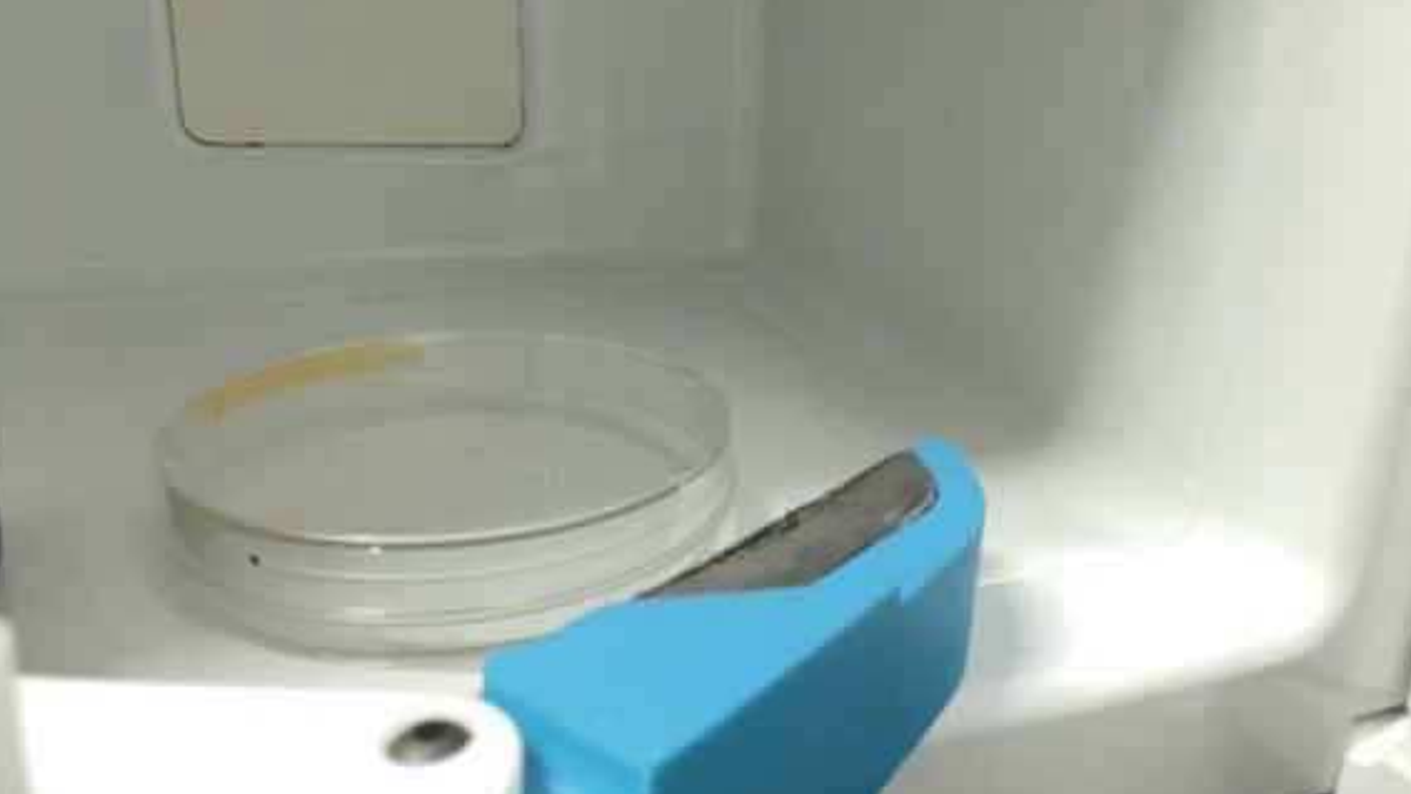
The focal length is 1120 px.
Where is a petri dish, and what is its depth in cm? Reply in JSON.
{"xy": [365, 445], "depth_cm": 21.4}
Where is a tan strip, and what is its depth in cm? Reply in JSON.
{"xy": [393, 353], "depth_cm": 23.6}
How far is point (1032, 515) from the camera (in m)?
0.216
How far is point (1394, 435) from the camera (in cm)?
17.7
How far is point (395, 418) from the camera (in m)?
0.222
